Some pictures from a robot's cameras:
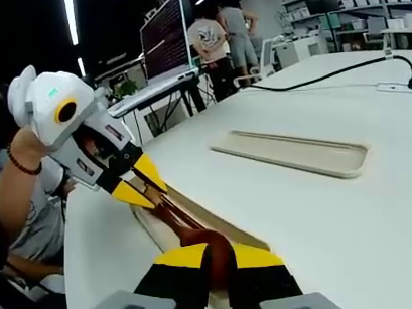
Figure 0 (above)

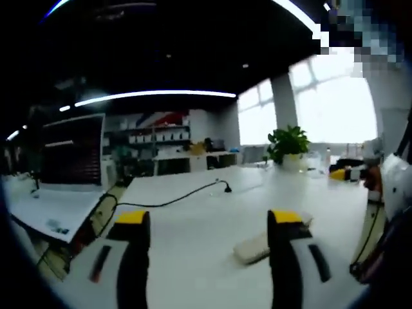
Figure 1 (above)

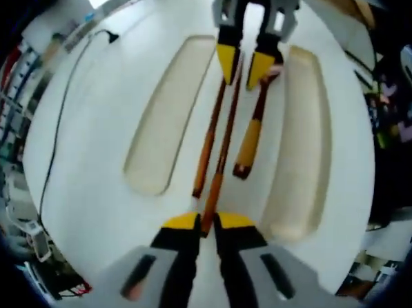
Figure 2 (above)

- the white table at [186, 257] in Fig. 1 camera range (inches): 8.5
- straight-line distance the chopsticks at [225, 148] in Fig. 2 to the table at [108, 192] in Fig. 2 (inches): 5.6
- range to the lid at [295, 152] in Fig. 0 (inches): 9.3
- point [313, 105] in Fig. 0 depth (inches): 13.4
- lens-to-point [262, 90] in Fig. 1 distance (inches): 127.7
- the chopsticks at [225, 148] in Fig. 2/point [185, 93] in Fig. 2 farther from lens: point [185, 93] in Fig. 2
